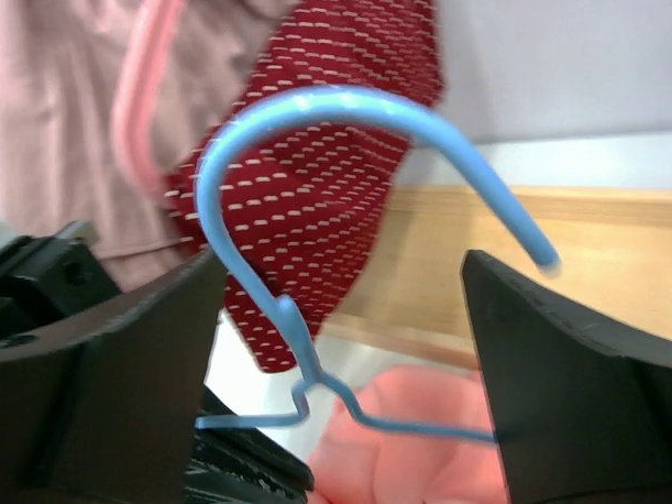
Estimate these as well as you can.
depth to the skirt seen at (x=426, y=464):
0.420 meters
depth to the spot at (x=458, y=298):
0.582 meters
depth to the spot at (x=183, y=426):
0.120 meters
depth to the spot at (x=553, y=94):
0.561 meters
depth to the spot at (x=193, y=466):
0.146 meters
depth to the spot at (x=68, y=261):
0.141 meters
